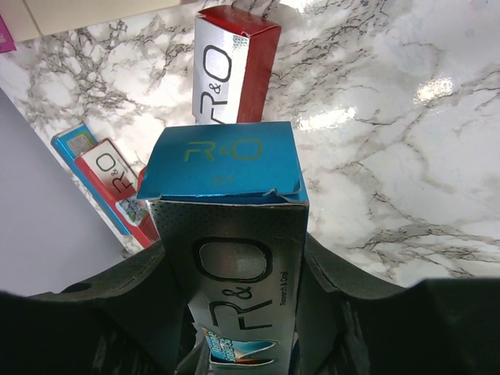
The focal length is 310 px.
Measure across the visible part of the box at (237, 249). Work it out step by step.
True size ≈ 4.4 cm
Opposite edges: (166, 252), (302, 247)
Apparent size = √((302 - 166)² + (252 - 247)²) = 136 px
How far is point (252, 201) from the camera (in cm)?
8.3
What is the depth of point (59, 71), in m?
0.425
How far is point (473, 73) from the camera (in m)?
0.180
